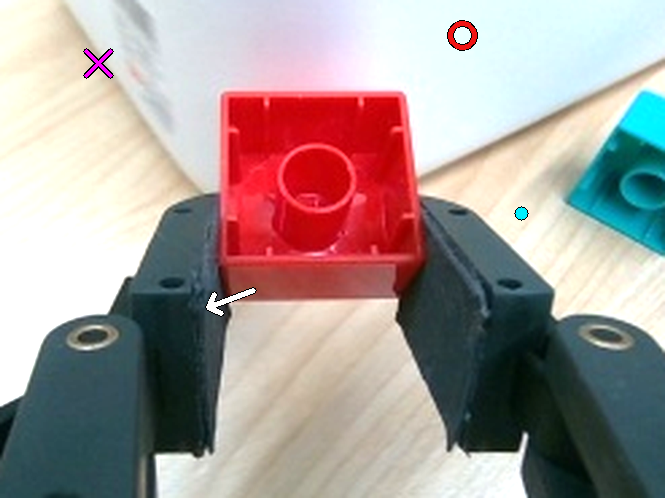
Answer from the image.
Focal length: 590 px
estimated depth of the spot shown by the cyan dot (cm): 17.9
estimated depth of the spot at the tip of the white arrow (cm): 8.5
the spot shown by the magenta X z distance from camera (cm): 20.1
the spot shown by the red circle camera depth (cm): 12.8
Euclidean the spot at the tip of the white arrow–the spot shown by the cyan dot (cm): 12.0
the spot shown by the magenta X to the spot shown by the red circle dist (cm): 13.4
